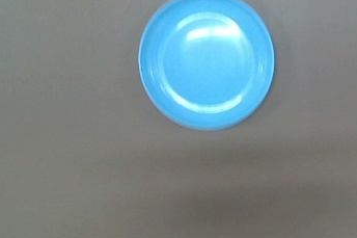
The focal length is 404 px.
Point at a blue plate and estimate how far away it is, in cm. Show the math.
Position in the image: (208, 59)
Endpoints: (138, 60), (274, 60)
Size in pixels = 274 - 138 = 136 px
Real size ≈ 19.8 cm
Distance from the camera = focal length × real size / size in pixels = 404 × 19.8 / 136 = 58.8 cm
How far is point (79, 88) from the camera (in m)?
0.618
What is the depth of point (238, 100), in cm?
60.3
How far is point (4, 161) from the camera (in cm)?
63.8
